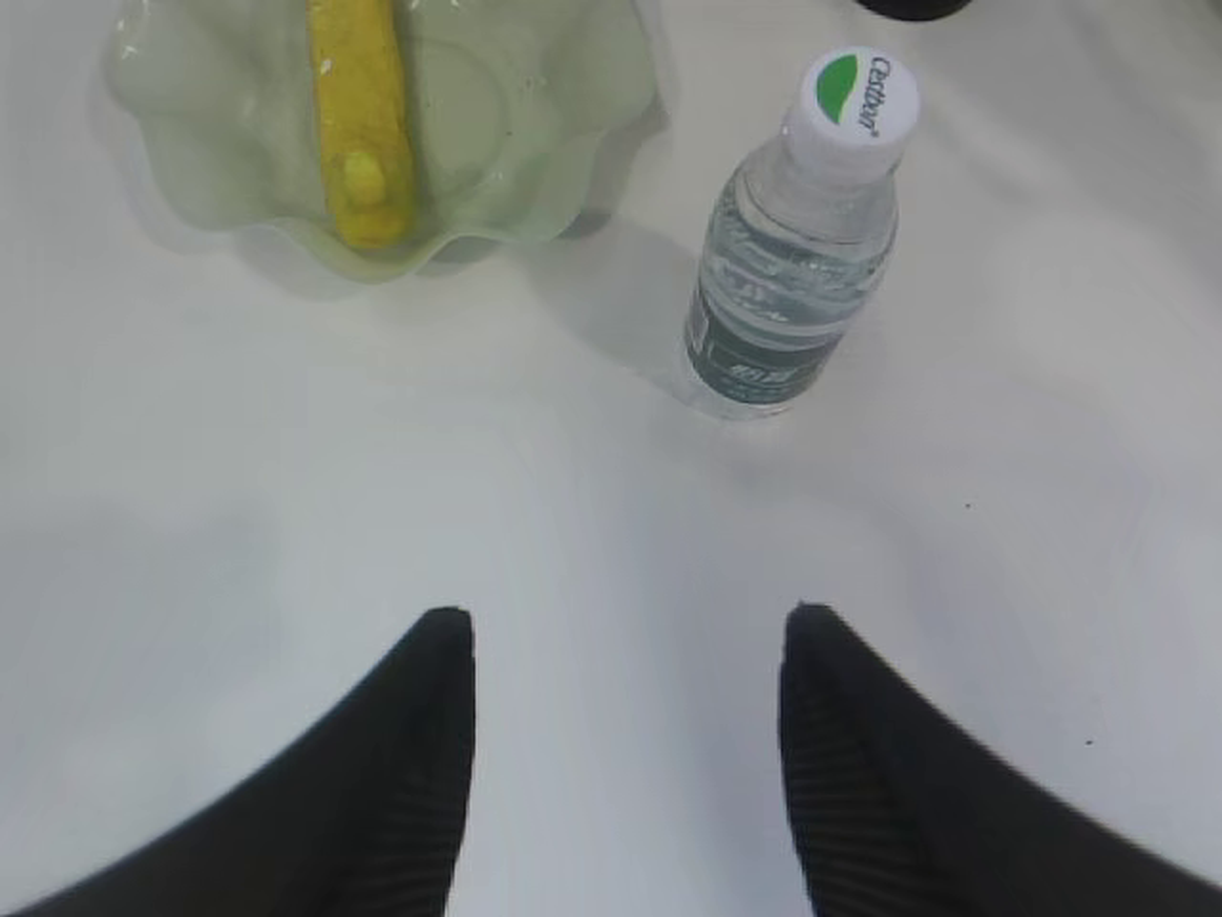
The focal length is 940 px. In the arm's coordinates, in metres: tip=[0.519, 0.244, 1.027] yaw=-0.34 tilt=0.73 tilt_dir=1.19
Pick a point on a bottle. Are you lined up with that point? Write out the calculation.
Bottle: pixel (787, 268)
Where the gripper would land if lowered vertically: (591, 745)
Error right in the picture ≈ 0.054 m
Error up in the picture ≈ 0.134 m
Picture right, in the arm's axes = (cos(yaw), sin(yaw)) = (cos(-0.34), sin(-0.34)) = (0.943, -0.333)
Picture up, in the arm's axes = (-sin(yaw), cos(yaw)) = (0.333, 0.943)
Move = error right × picture right + error up × picture up = 0.054 × (0.943, -0.333) + 0.134 × (0.333, 0.943) = (0.096, 0.108) m
Goal = tip + move = (0.519, 0.244) + (0.096, 0.108) = (0.615, 0.352) m
Distance to move = √(0.096² + 0.108²) = 0.144 m
Lined up (within 0.02 m)? 0.144 ≥ 0.02, so no
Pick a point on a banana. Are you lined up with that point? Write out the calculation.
Banana: pixel (359, 98)
Where the gripper would land if lowered vertically: (591, 745)
Error right in the picture ≈ -0.103 m
Error up in the picture ≈ 0.256 m
Picture right, in the arm's axes = (cos(yaw), sin(yaw)) = (cos(-0.34), sin(-0.34)) = (0.943, -0.333)
Picture up, in the arm's axes = (-sin(yaw), cos(yaw)) = (0.333, 0.943)
Move = error right × picture right + error up × picture up = -0.103 × (0.943, -0.333) + 0.256 × (0.333, 0.943) = (-0.012, 0.276) m
Goal = tip + move = (0.519, 0.244) + (-0.012, 0.276) = (0.507, 0.520) m
Distance to move = √((-0.012)² + 0.276²) = 0.276 m
Lined up (within 0.02 m)? 0.276 ≥ 0.02, so no
